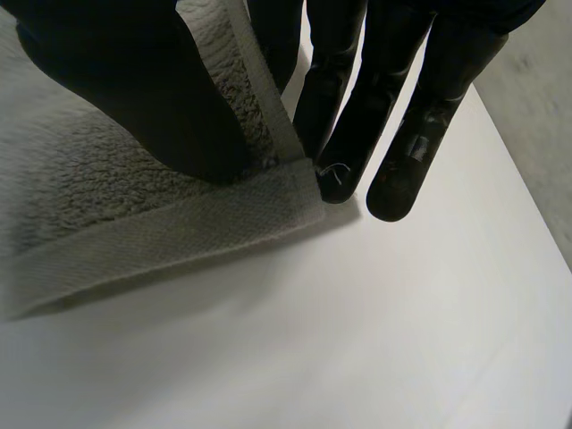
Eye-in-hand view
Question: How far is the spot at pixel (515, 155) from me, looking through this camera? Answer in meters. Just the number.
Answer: 0.593

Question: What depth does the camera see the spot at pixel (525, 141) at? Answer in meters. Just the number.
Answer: 0.577

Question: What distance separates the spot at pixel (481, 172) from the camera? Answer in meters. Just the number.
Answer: 0.512

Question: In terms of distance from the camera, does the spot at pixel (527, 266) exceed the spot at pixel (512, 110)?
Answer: No.

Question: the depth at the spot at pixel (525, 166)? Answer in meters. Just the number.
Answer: 0.586

